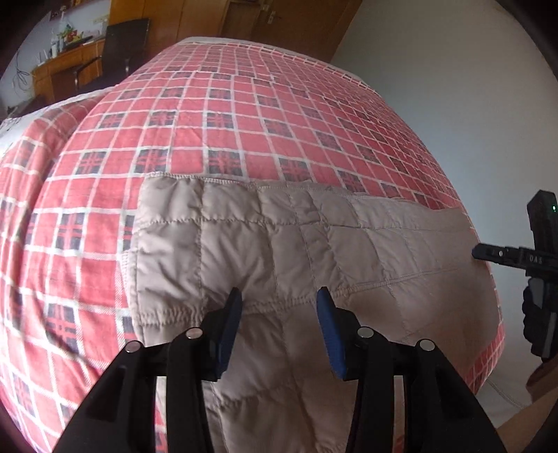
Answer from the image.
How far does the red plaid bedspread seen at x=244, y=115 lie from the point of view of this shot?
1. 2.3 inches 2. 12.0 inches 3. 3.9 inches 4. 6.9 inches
2
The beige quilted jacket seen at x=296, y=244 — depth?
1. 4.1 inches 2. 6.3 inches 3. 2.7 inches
2
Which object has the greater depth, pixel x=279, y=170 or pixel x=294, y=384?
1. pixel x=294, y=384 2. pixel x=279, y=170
2
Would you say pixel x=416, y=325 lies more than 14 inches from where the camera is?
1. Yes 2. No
2
